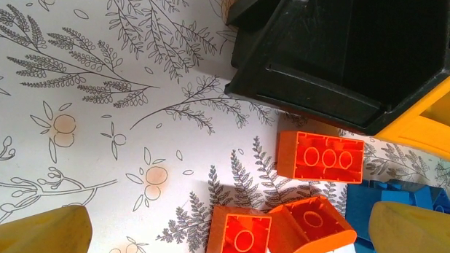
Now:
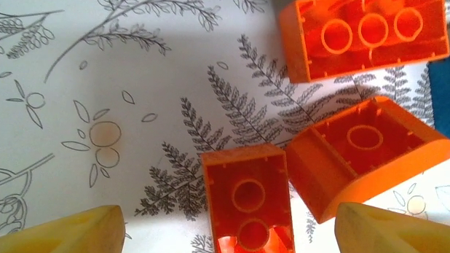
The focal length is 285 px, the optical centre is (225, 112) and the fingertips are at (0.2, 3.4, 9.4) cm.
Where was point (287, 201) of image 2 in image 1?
[265, 249]
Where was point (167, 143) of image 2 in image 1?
[194, 192]
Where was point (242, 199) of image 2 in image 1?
[240, 242]
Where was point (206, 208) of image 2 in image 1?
[204, 245]
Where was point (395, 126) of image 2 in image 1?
[330, 216]
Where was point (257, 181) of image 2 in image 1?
[251, 232]
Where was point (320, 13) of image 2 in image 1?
[306, 141]
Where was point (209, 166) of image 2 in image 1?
[229, 215]
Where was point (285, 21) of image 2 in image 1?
[285, 138]
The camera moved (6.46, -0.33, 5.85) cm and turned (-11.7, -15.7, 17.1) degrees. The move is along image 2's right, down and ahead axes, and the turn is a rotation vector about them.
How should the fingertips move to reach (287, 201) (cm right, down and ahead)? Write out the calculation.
Same point in image 1: (265, 249)
Lens distortion: small
Without the rotation = (265, 249) rotated by (11.7, 15.7, -17.1) degrees = (375, 163)
Disparity in x = 375 - 287 = 88 px
Pixels from centre = 375 - 225 = 150 px
Depth = (focal length × move right - pixels from centre × move ahead) / disparity = (285 × 6.46 - 150 × 5.85) / 88 = (1841.1 - 877.5) / 88 = 963.6 / 88 = 11.0 cm
Right of the camera = (x - centre x) × depth / focal length = (287 - 225) × 11.0 / 285 = 2.4 cm
Down from the camera = (y - centre y) × depth / focal length = (201 - 112) × 11.0 / 285 = 3.4 cm
Offset = (right, down, depth) - fingertips = (2.4, 3.4, 11.0) - (0.2, 3.4, 9.4) = (2.2, 0.0, 1.6) cm
Would closing now pinch that exact spot? maybe
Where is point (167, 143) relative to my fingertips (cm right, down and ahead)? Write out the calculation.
Same point in image 1: (194, 192)
Lens distortion: small
Without the rotation = (194, 192) rotated by (11.7, 15.7, -17.1) degrees = (288, 127)
Disparity in x = 288 - 167 = 121 px
Pixels from centre = 288 - 225 = 63 px
Depth = (focal length × move right - pixels from centre × move ahead) / disparity = (285 × 6.46 - 63 × 5.85) / 121 = (1841.1 - 368.55) / 121 = 1472.55 / 121 = 12.2 cm
Right of the camera = (x - centre x) × depth / focal length = (167 - 225) × 12.2 / 285 = -2.5 cm
Down from the camera = (y - centre y) × depth / focal length = (143 - 112) × 12.2 / 285 = 1.3 cm
Offset = (right, down, depth) - fingertips = (-2.5, 1.3, 12.2) - (0.2, 3.4, 9.4) = (-2.7, -2.1, 2.8) cm
Would closing now pinch that exact spot? no
